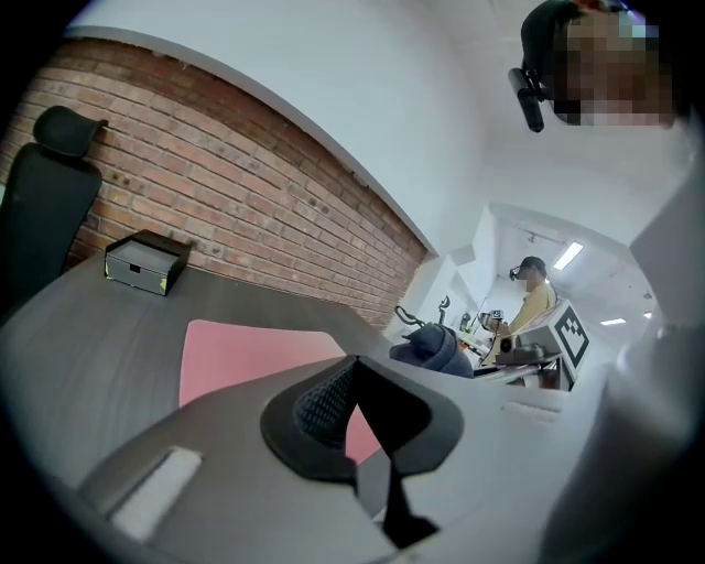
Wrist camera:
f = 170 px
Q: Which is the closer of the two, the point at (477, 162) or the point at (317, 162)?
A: the point at (317, 162)
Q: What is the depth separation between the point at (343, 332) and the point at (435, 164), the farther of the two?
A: approx. 188 millimetres
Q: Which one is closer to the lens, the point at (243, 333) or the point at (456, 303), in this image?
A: the point at (243, 333)
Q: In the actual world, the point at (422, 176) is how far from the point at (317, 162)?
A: approx. 598 millimetres
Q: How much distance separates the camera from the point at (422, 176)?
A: approx. 835 millimetres
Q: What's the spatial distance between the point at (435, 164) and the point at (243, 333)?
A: approx. 1264 millimetres
